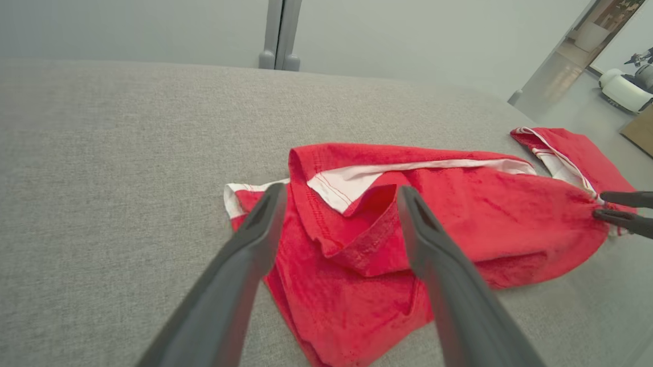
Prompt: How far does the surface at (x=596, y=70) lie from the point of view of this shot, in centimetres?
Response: 295.4 centimetres

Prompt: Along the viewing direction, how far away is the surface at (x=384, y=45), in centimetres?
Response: 79.8 centimetres

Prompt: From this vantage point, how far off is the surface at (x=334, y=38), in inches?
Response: 29.0 inches

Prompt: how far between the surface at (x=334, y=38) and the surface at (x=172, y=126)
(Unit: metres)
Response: 0.609 metres

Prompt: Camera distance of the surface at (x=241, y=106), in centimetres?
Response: 30.3 centimetres

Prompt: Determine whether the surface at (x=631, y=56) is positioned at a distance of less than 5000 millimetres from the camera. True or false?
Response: true

